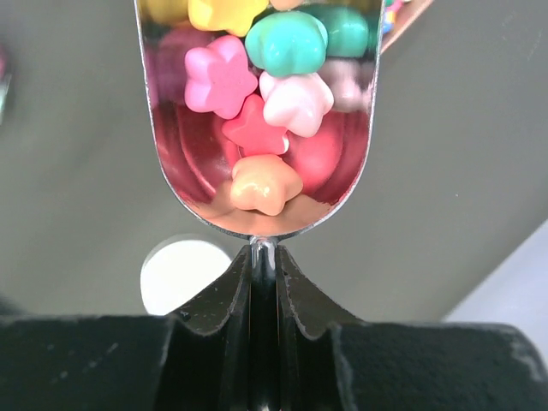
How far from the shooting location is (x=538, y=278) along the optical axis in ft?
1.435

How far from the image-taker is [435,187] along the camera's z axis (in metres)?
0.369

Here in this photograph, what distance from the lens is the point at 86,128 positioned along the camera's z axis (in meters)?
0.256

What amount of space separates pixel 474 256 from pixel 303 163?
378mm

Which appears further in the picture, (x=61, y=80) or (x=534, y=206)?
(x=534, y=206)

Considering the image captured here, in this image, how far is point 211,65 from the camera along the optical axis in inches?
4.49

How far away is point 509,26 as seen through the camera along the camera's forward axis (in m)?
0.345

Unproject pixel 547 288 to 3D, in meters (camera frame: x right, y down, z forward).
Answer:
(0.348, 0.103, 0.422)

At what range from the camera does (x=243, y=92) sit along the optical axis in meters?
0.121

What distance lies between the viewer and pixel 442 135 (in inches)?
13.94

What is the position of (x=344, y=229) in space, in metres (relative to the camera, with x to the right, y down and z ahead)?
(0.073, 0.021, 0.347)

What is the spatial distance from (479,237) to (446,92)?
0.184 meters

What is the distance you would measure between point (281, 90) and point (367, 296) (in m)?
0.316

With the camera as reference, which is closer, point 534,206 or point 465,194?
point 465,194

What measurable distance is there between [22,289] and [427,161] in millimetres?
398

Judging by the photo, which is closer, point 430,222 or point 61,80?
point 61,80

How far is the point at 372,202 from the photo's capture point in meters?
0.350

